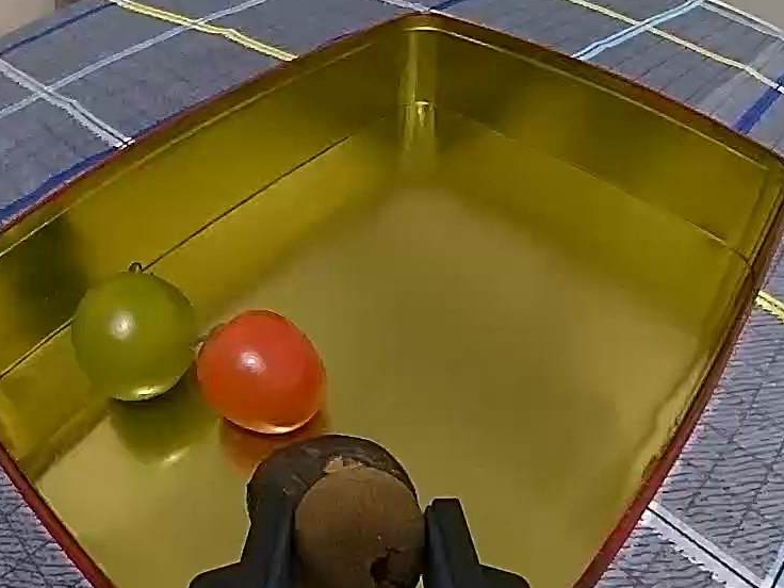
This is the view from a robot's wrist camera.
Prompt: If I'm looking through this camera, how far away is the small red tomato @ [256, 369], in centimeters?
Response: Roughly 16.5 centimeters

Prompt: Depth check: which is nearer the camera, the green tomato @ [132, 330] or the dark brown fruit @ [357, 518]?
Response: The dark brown fruit

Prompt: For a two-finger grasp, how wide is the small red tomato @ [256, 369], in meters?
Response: Roughly 0.030 meters

